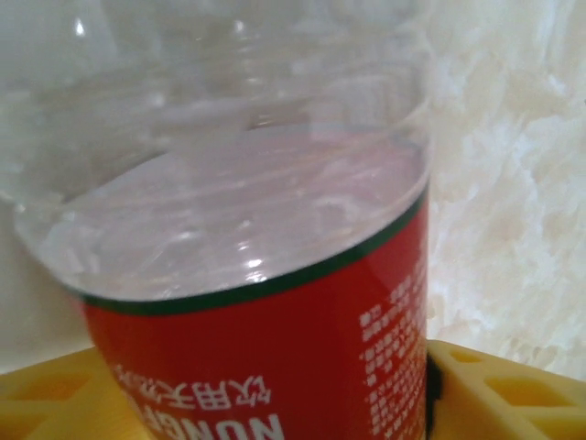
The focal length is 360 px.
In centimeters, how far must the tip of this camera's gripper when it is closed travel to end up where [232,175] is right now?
4.9

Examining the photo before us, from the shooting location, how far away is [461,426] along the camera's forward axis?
0.07m

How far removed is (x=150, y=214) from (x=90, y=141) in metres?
0.02

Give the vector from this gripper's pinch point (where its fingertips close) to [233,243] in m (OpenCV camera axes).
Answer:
(-0.015, -0.029, 0.005)

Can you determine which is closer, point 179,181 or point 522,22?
point 179,181

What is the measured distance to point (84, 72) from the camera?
7.4 centimetres

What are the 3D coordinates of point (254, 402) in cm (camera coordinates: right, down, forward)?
(-0.4, 2.4, 4.8)

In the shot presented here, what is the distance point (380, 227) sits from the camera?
121 millimetres

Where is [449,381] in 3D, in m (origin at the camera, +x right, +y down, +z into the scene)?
(0.033, 0.032, 0.073)

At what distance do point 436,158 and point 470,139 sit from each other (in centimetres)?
1.7

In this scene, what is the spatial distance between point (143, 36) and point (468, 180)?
0.12 meters

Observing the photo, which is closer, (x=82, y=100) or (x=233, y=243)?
(x=82, y=100)

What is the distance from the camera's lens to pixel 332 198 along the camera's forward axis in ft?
0.36

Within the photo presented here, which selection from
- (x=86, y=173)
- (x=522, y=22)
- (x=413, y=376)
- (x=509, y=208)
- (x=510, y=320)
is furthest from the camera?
(x=510, y=320)

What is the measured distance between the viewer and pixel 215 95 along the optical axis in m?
0.09

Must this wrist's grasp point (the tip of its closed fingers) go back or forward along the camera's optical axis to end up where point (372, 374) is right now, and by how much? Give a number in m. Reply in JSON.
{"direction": "back", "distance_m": 0.041}

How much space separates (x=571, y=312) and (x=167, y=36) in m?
0.29

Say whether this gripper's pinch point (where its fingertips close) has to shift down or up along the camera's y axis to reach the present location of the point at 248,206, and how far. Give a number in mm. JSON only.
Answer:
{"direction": "up", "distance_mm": 39}

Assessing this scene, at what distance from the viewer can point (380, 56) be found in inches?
4.11

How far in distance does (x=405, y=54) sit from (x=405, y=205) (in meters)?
0.05

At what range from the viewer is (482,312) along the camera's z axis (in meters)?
0.18

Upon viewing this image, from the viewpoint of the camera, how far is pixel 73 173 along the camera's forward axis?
80mm

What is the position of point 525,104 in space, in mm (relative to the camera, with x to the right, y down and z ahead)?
(94, -47, 141)

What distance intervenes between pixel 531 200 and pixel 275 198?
13.5 centimetres

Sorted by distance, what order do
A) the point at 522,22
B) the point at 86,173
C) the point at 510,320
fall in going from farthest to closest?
the point at 510,320 > the point at 522,22 > the point at 86,173

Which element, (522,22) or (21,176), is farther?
(522,22)

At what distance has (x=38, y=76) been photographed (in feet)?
0.23
